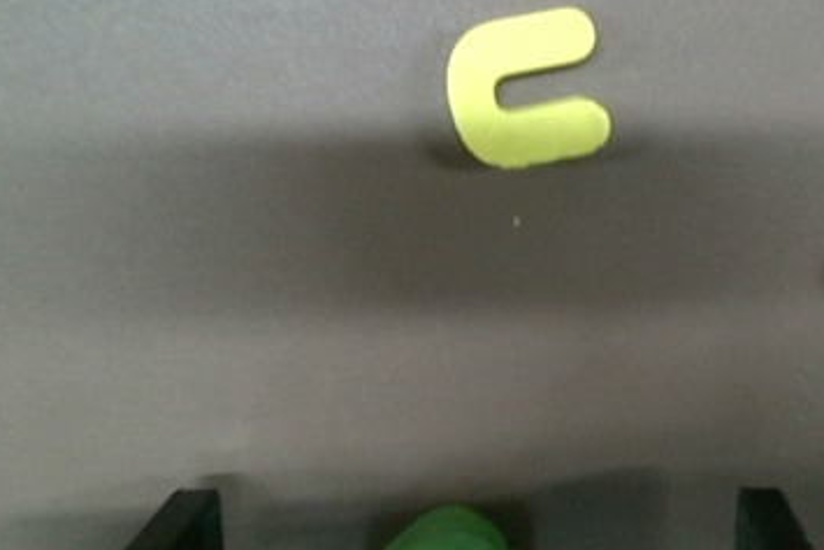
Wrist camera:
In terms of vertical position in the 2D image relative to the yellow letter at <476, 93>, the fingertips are further down.
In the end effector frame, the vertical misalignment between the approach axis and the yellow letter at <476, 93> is 3 in up.
